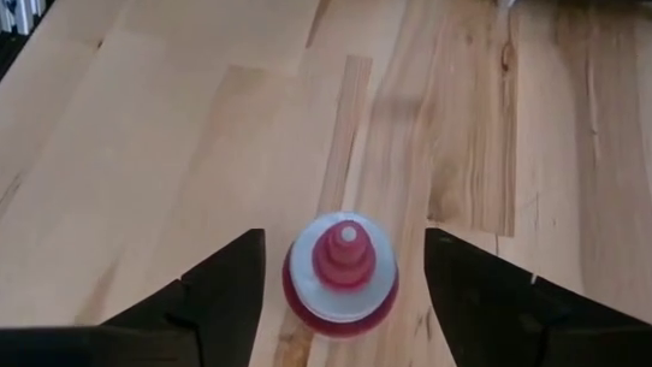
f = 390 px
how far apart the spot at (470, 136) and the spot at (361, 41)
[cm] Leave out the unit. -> 9.1
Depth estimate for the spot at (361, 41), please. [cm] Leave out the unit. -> 24.6
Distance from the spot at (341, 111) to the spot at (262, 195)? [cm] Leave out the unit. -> 6.7
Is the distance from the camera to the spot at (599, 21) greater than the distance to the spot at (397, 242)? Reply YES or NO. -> YES
